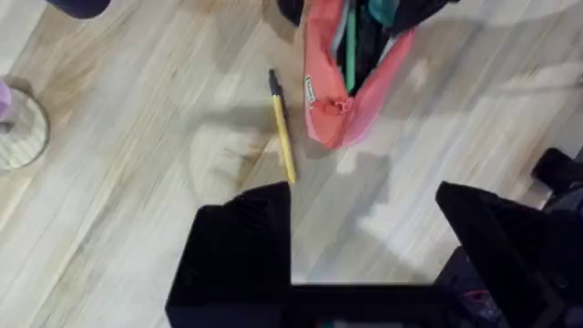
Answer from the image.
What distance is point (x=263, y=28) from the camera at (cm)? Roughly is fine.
42 centimetres.
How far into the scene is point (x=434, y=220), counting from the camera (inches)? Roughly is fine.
17 inches.
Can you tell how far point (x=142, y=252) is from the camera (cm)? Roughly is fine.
43 centimetres.
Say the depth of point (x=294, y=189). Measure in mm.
432 millimetres.
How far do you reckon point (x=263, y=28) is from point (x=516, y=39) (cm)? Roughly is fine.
33 centimetres.
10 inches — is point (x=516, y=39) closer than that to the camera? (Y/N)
N.
